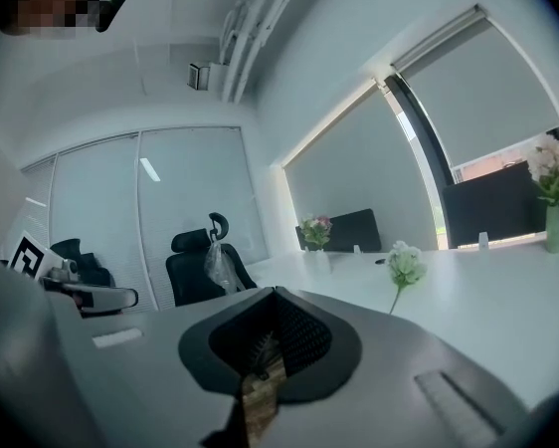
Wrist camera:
- depth from camera for the spot at pixel (x=391, y=97)
(in m)
- 0.58 meters
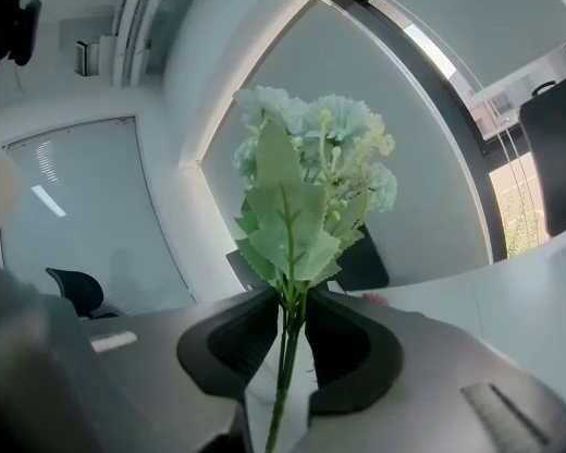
- depth from camera for the spot at pixel (x=383, y=69)
(in m)
- 0.28 meters
